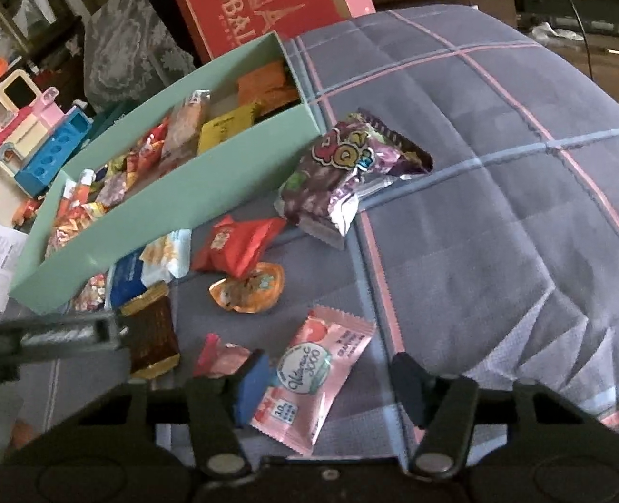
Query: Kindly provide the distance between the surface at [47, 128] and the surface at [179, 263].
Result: ~99cm
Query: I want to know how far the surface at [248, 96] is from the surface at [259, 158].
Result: ~14cm
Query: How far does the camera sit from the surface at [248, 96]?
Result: ~35cm
